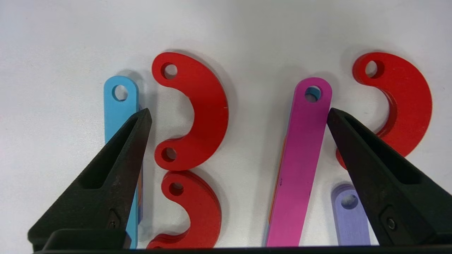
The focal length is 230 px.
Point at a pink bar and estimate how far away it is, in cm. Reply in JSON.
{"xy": [300, 158], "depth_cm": 13.4}
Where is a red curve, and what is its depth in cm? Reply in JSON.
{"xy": [198, 112], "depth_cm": 13.4}
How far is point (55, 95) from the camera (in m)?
0.148
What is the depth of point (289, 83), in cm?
13.4
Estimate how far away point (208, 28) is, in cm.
13.2
